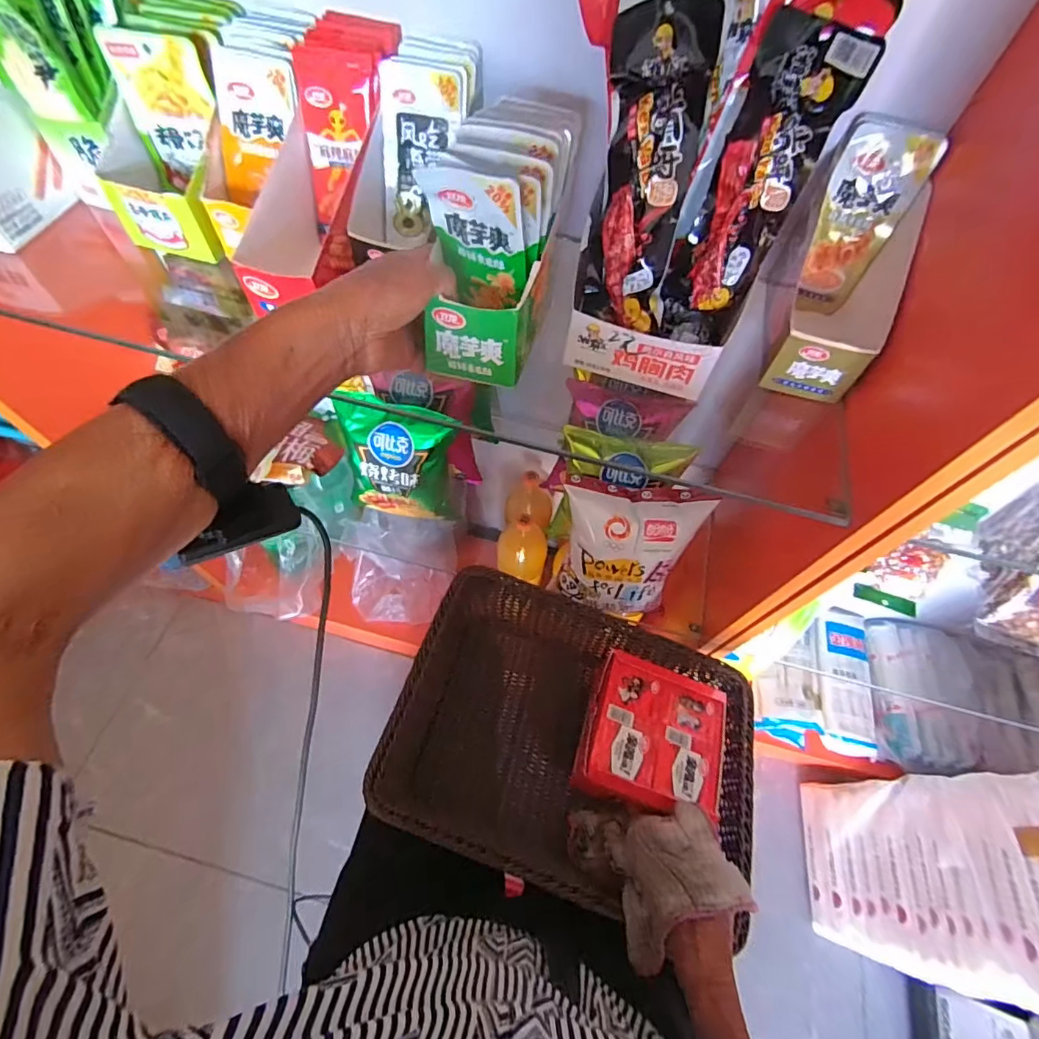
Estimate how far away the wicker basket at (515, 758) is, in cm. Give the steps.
Edge pixels: (396, 700), (753, 852)
Real span ≈ 44.2 cm
Apparent span = √((753 - 396)² + (852 - 700)²) = 388 px
Focal length ≈ 510 px
Depth = focal length · real span / apparent span = 510 · 44.2 / 388 = 58.1 cm
